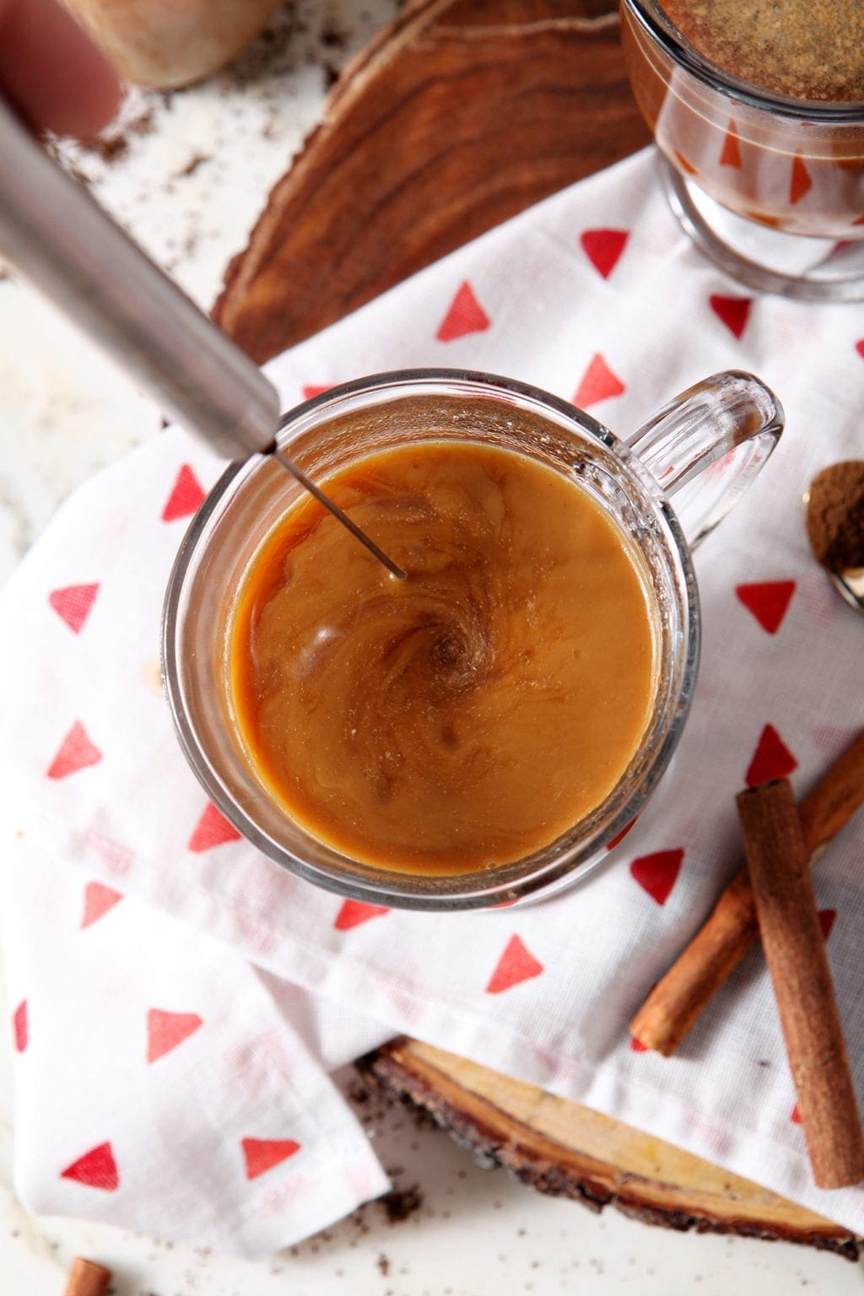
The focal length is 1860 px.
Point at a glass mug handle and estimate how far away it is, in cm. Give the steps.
Pixel: (710, 446)
Endpoints: (675, 510), (753, 375)
Apparent size = sqrt((753 - 675)**2 + (510 - 375)**2) = 156 px
Real size ~ 2.6 cm
Distance from the camera = focal length * real size / apparent size = 1860 * 2.6 / 156 = 31.0 cm
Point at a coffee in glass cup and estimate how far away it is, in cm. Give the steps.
Pixel: (457, 645)
Endpoints: (219, 807), (764, 386)
Apparent size = sqrt((764 - 219)**2 + (807 - 386)**2) = 689 px
Real size ~ 11.6 cm
Distance from the camera = focal length * real size / apparent size = 1860 * 11.6 / 689 = 31.3 cm
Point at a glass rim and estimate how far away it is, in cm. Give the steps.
Pixel: (467, 882)
Endpoints: (437, 368), (437, 909)
Apparent size = 909 - 368 = 541 px
Real size ~ 8.8 cm
Distance from the camera = focal length * real size / apparent size = 1860 * 8.8 / 541 = 30.3 cm
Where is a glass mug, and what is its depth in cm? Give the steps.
Pixel: (478, 416)
Endpoints: (188, 753), (774, 401)
Apparent size = sqrt((774 - 188)**2 + (753 - 401)**2) = 684 px
Real size ~ 11.6 cm
Distance from the camera = focal length * real size / apparent size = 1860 * 11.6 / 684 = 31.5 cm
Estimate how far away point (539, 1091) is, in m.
0.348
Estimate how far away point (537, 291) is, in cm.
35.6
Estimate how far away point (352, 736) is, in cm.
31.0
